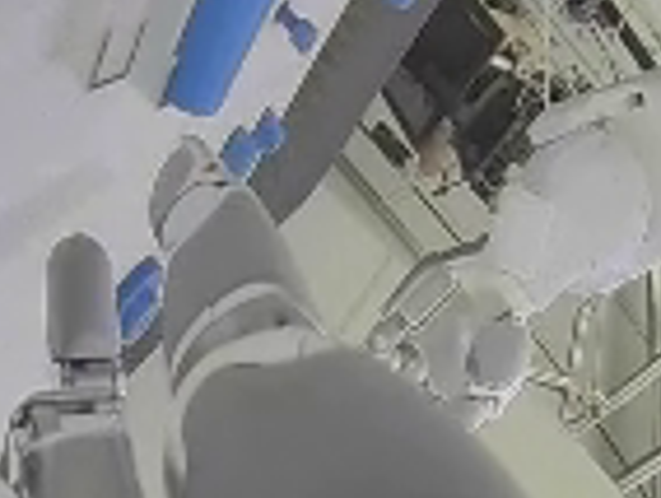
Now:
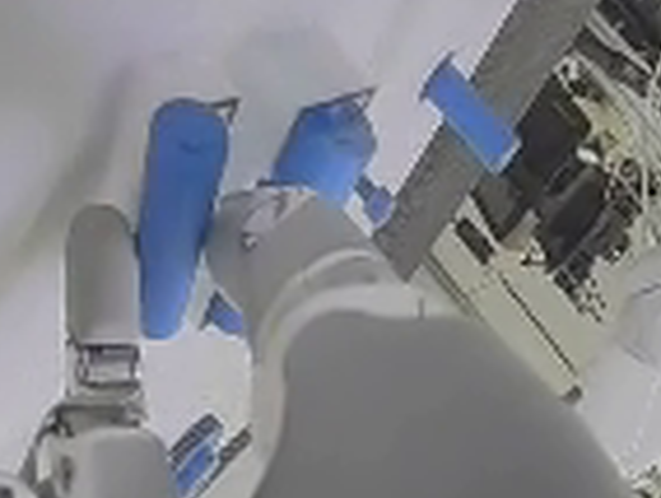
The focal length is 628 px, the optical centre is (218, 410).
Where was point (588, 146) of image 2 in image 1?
[502, 53]
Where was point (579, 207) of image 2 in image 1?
[493, 114]
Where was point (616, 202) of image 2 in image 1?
[528, 109]
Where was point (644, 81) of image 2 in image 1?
out of view
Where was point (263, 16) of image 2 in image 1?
out of view
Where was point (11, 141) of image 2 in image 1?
out of view
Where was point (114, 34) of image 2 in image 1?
out of view
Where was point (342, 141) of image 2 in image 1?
out of view
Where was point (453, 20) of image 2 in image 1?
out of view
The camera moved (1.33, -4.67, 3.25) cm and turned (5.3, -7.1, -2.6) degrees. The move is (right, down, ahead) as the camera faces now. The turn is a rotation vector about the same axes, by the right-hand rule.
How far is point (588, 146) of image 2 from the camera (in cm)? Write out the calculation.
Same point in image 1: (502, 53)
Lens distortion: too large to triangulate
Estimated depth ≈ 160.7 cm
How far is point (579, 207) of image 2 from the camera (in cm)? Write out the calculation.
Same point in image 1: (493, 114)
Lens distortion: too large to triangulate
Estimated depth ≈ 168.2 cm
